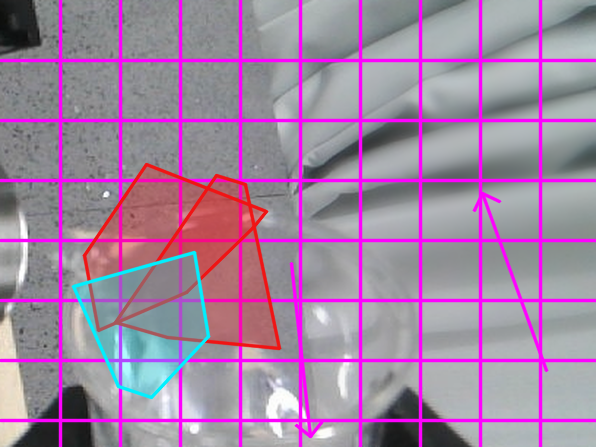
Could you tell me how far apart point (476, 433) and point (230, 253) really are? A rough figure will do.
Approx. 21 inches.

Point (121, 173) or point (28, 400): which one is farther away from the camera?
Point (121, 173).

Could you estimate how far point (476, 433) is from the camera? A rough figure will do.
Approx. 23 inches.

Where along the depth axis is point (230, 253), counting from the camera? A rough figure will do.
Approx. 4 inches.

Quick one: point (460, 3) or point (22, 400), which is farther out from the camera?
Point (460, 3).

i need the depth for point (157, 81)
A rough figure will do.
Approx. 19 inches.

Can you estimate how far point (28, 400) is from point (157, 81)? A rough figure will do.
Approx. 9 inches.

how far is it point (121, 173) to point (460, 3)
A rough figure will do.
Approx. 12 inches.

